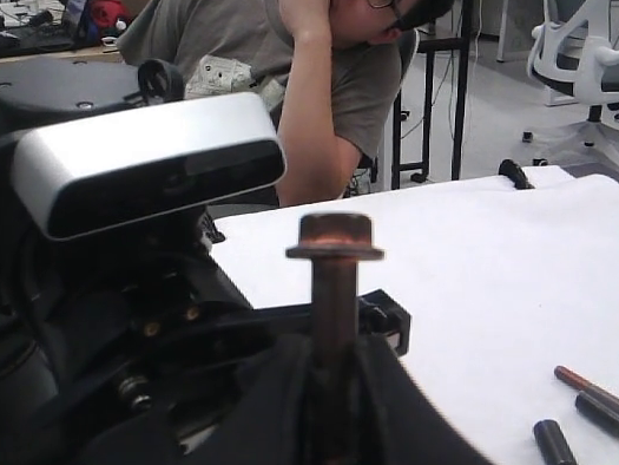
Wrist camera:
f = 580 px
Quick one: depth of the point at (515, 98)?
Answer:
Approximately 364.6 cm.
What is the distance between the camera and the held bolt at (334, 303)?
Answer:
10.5 cm, roughly.
how much behind the point at (198, 220) is the point at (592, 50)
Answer:
212.1 cm more distance.
What's the depth of the point at (70, 119) in this frame?
Answer:
The depth is 16.0 cm.
I want to know how far the point at (34, 104) is from the camera.
Answer:
I'd say 16.3 cm.
